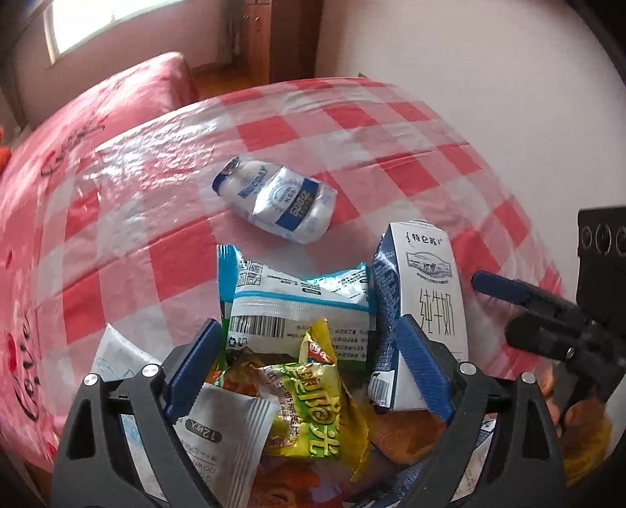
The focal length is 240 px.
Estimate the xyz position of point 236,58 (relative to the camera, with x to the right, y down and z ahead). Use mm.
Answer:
(-676, -1819, 1570)

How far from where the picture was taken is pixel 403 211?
20.3cm

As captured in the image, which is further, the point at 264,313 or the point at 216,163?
the point at 216,163

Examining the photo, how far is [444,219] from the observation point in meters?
0.206

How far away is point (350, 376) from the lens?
13.5 centimetres

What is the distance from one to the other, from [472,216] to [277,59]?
1.452 metres

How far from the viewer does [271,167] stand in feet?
0.593

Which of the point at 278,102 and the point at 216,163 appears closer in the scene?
the point at 216,163

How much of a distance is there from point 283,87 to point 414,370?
0.370m

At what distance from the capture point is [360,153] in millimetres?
233

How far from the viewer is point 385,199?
0.207 m

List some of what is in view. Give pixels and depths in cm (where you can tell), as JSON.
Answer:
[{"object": "blue-and-white wrapper", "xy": [297, 309], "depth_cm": 11.7}, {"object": "red-checked tablecloth", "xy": [128, 249], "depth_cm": 15.9}, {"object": "white wall", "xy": [490, 78]}, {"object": "crushed white bottle", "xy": [277, 202], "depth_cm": 16.6}, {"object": "blue-and-white milk carton", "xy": [427, 309], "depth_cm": 12.6}, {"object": "pink bedspread", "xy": [97, 117]}]

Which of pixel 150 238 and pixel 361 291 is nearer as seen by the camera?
pixel 361 291

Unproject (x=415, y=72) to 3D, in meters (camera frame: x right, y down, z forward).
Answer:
(0.396, -0.685, 0.634)

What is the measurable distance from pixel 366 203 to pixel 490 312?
15.3 centimetres

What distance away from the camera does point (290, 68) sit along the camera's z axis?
1148mm

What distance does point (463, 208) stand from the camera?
0.713 ft

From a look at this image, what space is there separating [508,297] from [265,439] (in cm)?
20.6
